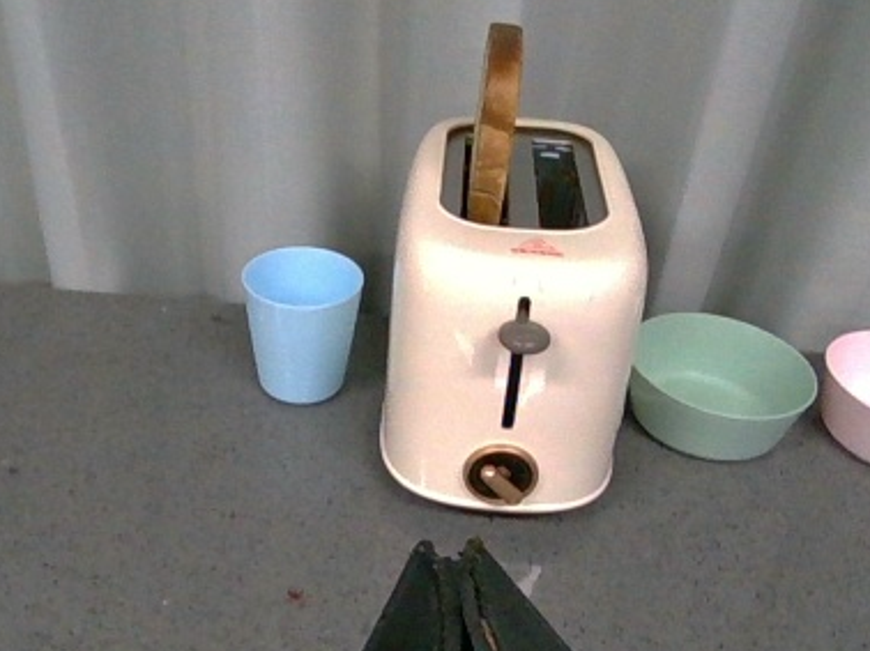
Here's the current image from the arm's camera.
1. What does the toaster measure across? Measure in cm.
It's about 12.3 cm across.
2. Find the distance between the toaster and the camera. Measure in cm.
That's 44.3 cm.
